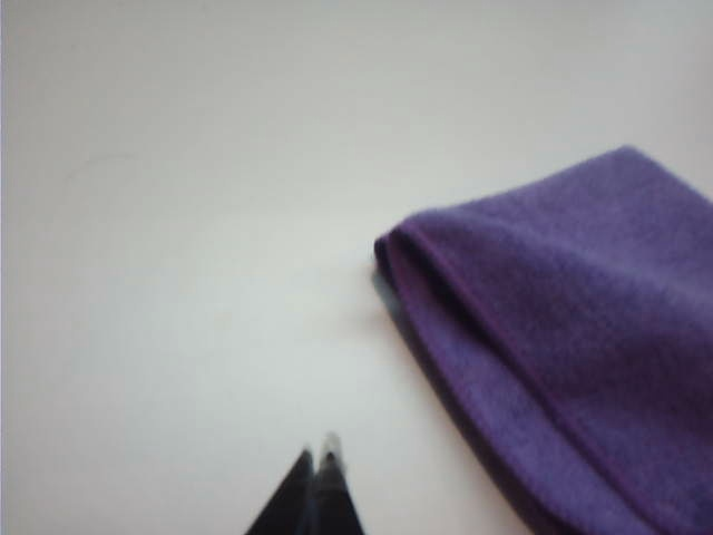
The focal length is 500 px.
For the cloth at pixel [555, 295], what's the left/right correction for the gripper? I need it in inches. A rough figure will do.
3 inches to the right
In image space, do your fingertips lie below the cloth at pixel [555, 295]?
yes
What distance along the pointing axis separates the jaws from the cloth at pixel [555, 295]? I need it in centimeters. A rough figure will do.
roughly 8 centimeters
